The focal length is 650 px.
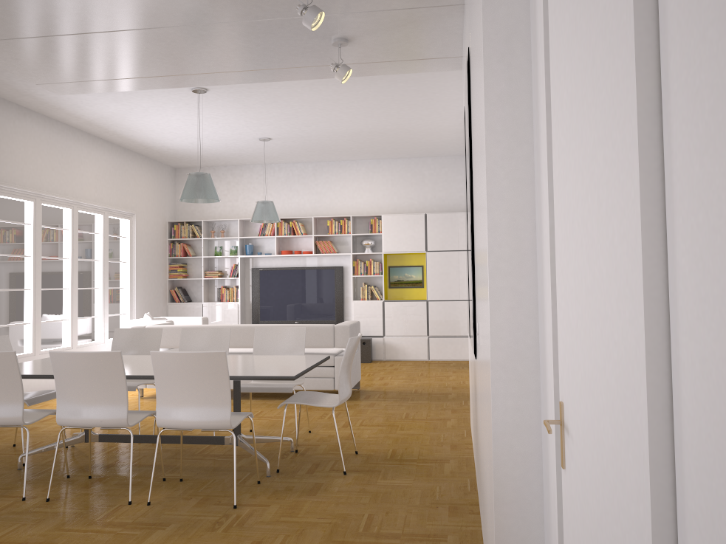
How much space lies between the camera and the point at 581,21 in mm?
1259

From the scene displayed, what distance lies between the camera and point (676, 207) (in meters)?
0.82

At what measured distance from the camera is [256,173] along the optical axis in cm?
1187

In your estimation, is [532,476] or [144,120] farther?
[144,120]

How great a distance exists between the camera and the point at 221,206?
12.0 meters

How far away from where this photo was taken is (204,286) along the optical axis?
38.1 feet

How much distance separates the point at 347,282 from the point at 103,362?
25.1 ft

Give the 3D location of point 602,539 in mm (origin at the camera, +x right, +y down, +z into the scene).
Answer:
(433, 483, 1202)

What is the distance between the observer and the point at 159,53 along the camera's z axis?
5591 mm

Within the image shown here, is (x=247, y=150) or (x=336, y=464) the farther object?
(x=247, y=150)

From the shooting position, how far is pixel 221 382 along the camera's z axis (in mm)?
3918

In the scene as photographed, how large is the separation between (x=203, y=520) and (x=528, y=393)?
2.30m

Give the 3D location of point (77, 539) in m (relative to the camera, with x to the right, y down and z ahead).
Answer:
(-1.49, 1.40, 3.44)

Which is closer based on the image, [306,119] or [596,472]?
[596,472]

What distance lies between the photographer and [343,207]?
38.2ft

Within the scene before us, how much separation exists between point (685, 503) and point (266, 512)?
10.9 ft

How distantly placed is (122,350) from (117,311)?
14.0ft

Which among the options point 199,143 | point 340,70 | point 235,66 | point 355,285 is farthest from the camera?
point 355,285

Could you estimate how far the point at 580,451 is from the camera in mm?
1398

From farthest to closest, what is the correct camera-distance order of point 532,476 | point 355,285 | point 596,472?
point 355,285, point 532,476, point 596,472

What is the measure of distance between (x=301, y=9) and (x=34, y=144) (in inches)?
207

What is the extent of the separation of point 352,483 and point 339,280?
23.7 ft

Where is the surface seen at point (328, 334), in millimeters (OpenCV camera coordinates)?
(-390, 703, 7366)
